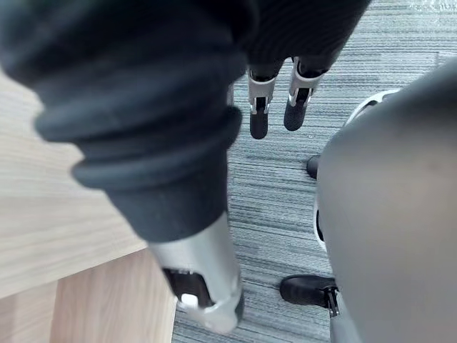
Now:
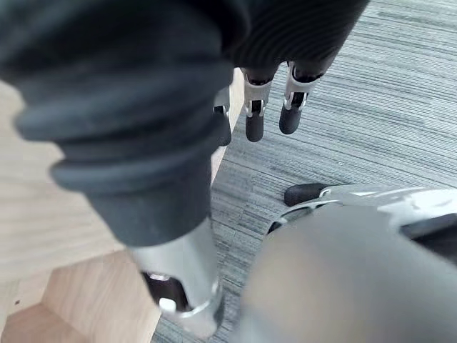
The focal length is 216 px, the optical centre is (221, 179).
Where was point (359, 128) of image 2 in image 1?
[320, 99]
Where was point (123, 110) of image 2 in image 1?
on the gripper
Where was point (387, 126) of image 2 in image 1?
[345, 91]
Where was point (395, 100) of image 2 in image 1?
[346, 64]
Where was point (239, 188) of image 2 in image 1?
hidden
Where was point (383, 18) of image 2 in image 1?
out of view
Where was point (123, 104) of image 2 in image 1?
on the gripper
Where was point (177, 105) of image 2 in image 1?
on the gripper
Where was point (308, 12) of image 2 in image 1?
on the gripper
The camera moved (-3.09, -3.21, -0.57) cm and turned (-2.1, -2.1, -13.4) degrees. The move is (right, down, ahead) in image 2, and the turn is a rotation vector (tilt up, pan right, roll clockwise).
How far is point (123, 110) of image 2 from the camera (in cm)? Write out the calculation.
Match in image 1: it moves with the camera, so can't triangulate
Estimated depth ~ 4.2 cm
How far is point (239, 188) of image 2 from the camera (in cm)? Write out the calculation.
Match in image 1: hidden, so can't triangulate
Estimated depth ~ 61.5 cm
